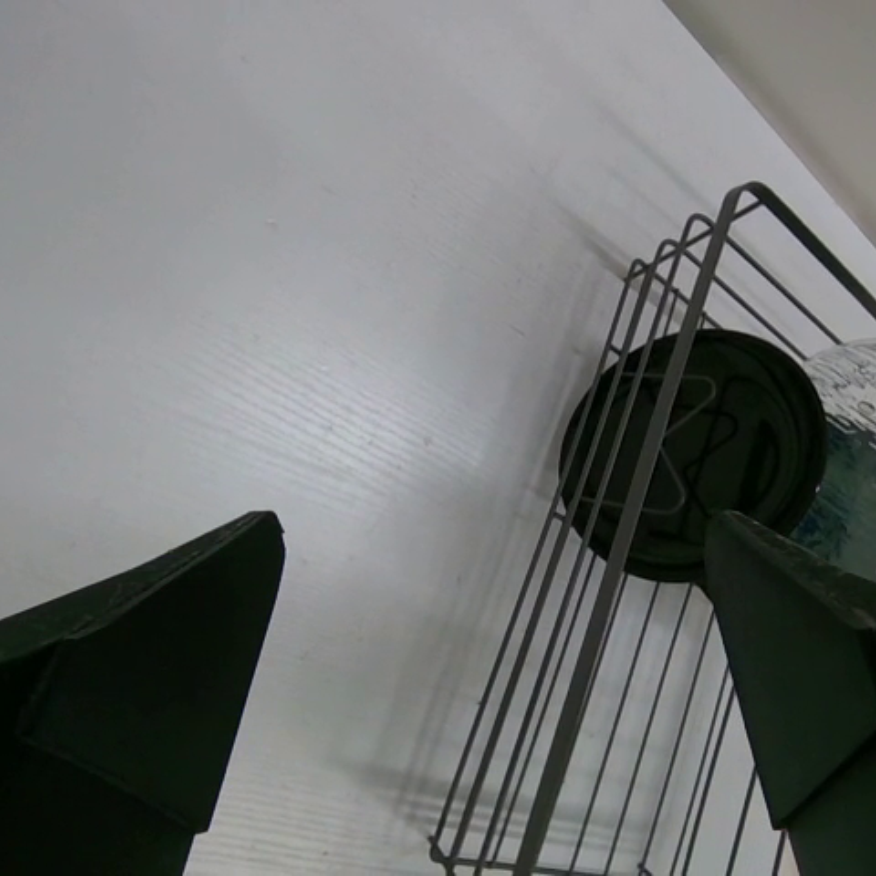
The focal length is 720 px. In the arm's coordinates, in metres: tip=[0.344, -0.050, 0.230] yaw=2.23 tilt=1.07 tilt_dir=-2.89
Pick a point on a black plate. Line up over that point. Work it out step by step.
Black plate: at (694, 457)
Where the gripper would land: (228, 503)
Offset right in the picture ≈ 0.221 m
Offset up in the picture ≈ 0.021 m
Picture right, in the arm's axes = (cos(yaw), sin(yaw)) = (cos(2.23), sin(2.23)) = (-0.612, 0.790)
Picture up, in the arm's axes = (-sin(yaw), cos(yaw)) = (-0.790, -0.612)
Move = offset right × picture right + offset up × picture up = 0.221 × (-0.612, 0.790) + 0.021 × (-0.790, -0.612) = (-0.152, 0.162) m
Goal = tip + move = (0.344, -0.050) + (-0.152, 0.162) = (0.192, 0.112) m
Distance to move = √((-0.152)² + 0.162²) = 0.222 m
Lined up before the move (within 0.02 m)? 0.222 ≥ 0.02, so no
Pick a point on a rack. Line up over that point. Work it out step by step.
Rack: at (657, 511)
Where the gripper would land: (228, 503)
Offset right in the picture ≈ 0.202 m
Offset up in the picture ≈ -0.009 m
Picture right, in the arm's axes = (cos(yaw), sin(yaw)) = (cos(2.23), sin(2.23)) = (-0.612, 0.790)
Picture up, in the arm's axes = (-sin(yaw), cos(yaw)) = (-0.790, -0.612)
Move = offset right × picture right + offset up × picture up = 0.202 × (-0.612, 0.790) + (-0.009) × (-0.790, -0.612) = (-0.117, 0.165) m
Goal = tip + move = (0.344, -0.050) + (-0.117, 0.165) = (0.227, 0.115) m
Distance to move = √((-0.117)² + 0.165²) = 0.202 m
Lined up before the move (within 0.02 m)? 0.202 ≥ 0.02, so no
